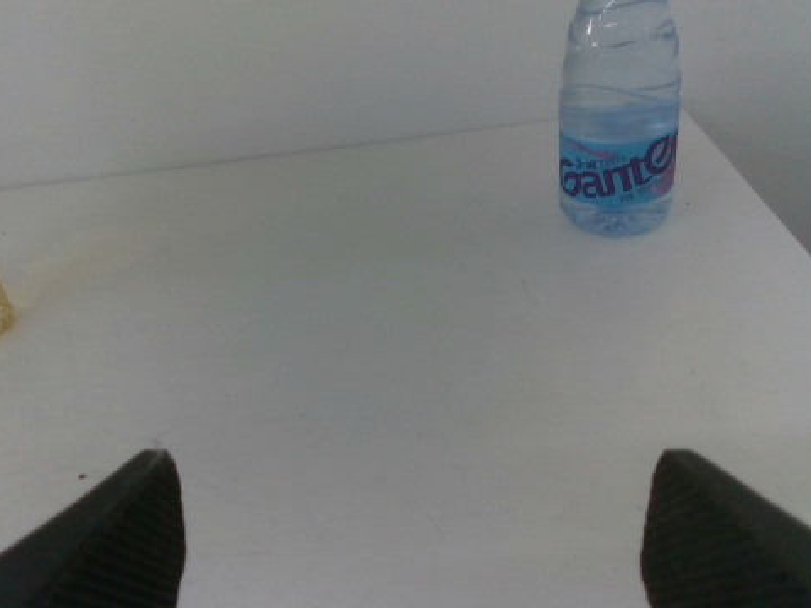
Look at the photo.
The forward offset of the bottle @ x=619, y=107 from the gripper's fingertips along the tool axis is 12.8 in.
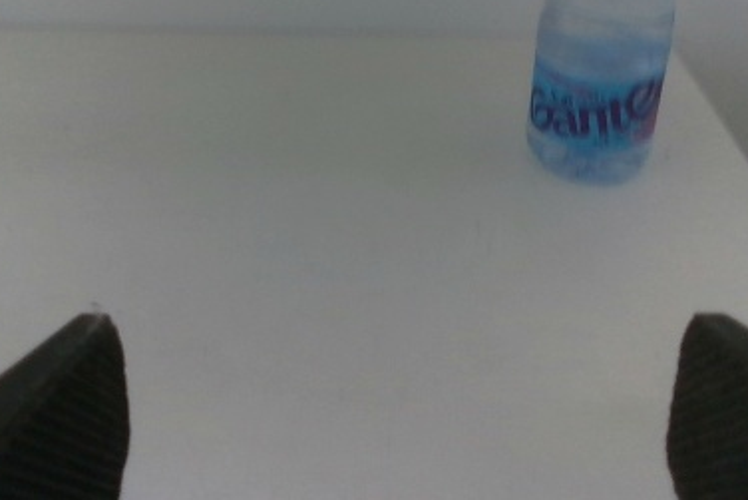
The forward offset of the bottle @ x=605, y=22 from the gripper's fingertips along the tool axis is 12.9 in.
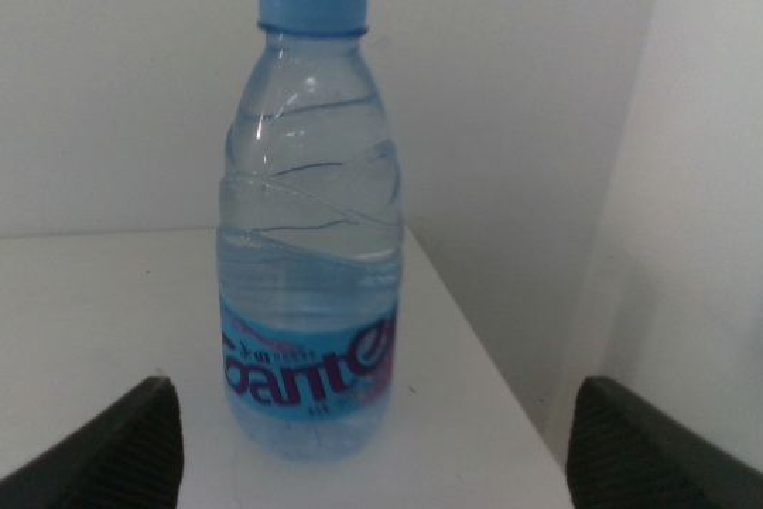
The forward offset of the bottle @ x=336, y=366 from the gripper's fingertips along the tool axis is 3.4 in.
